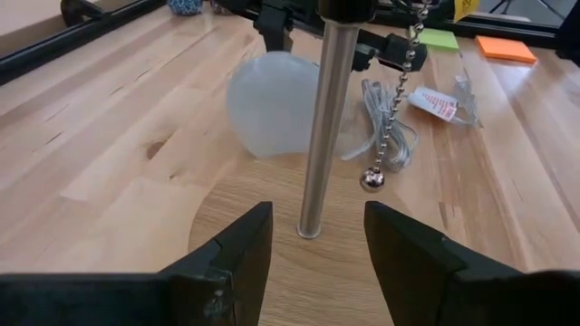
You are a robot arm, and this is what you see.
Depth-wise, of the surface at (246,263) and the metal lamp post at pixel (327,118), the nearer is the surface at (246,263).
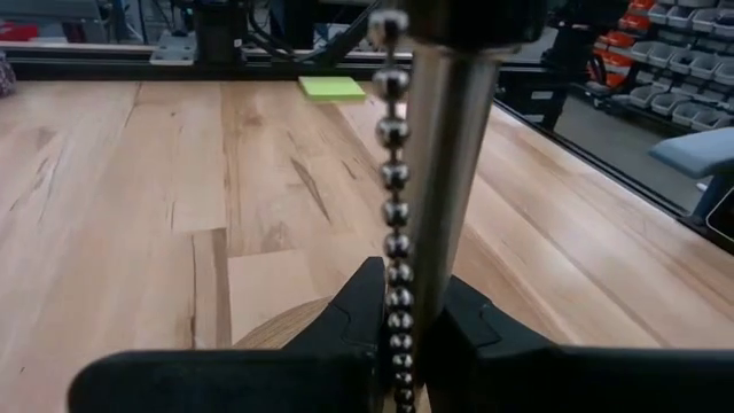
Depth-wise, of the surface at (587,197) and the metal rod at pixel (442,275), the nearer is the metal rod at pixel (442,275).
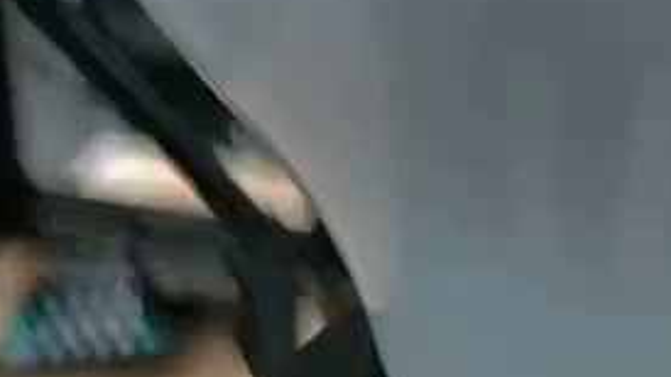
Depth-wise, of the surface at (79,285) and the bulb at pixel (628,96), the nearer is the bulb at pixel (628,96).
